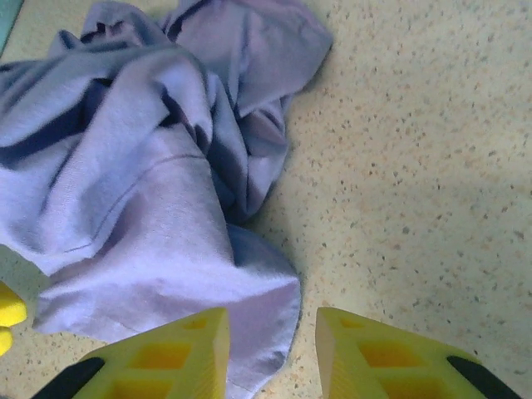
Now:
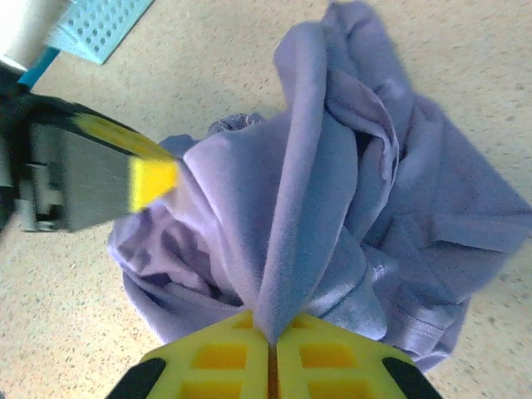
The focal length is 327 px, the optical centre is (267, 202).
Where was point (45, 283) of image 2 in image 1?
out of view
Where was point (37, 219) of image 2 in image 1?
moved
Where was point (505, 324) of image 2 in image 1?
[340, 43]
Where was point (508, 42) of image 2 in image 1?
out of view
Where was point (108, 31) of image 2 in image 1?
out of view
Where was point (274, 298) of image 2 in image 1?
moved
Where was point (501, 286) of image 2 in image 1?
[328, 21]
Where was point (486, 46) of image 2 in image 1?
out of view
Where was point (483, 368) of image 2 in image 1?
[334, 83]
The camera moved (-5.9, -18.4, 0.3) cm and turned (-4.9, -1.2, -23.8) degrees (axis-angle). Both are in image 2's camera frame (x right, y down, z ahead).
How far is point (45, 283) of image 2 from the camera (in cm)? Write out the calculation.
Match in image 1: out of view, so can't triangulate
Depth by eye: about 37.2 cm
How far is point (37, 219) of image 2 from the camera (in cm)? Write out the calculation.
Match in image 1: it moved, so can't triangulate
Depth by eye: about 16.8 cm
